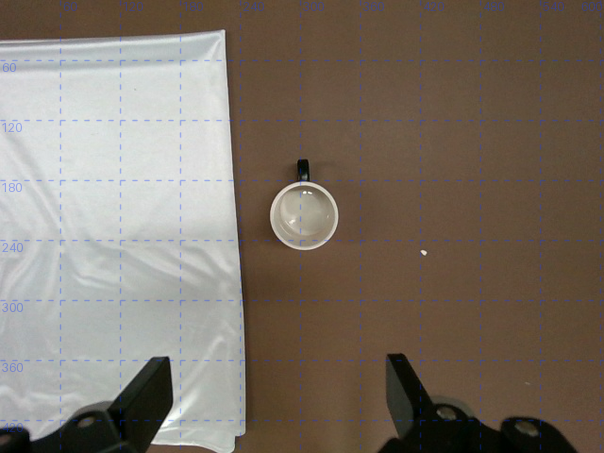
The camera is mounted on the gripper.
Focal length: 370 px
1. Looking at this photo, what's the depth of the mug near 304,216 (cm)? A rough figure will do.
It's about 59 centimeters away.
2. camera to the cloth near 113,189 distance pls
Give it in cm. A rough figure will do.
I'd estimate 60 centimeters.
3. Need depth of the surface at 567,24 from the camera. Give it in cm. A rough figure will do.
Estimated at 53 centimeters.
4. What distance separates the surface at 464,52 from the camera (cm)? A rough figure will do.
It's roughly 55 centimeters from the lens.
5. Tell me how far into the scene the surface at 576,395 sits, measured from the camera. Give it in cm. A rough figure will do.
It's about 62 centimeters away.
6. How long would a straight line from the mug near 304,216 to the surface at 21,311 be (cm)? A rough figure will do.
Straight line: 53 centimeters.
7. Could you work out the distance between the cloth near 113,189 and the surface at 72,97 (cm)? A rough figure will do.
Around 16 centimeters, point to point.
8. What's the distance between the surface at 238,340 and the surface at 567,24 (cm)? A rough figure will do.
About 71 centimeters apart.
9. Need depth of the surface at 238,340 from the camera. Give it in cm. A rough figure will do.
Estimated at 63 centimeters.
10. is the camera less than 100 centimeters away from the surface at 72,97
yes
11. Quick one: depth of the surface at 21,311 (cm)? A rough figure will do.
About 64 centimeters.
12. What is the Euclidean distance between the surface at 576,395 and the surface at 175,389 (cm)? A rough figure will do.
Roughly 69 centimeters.
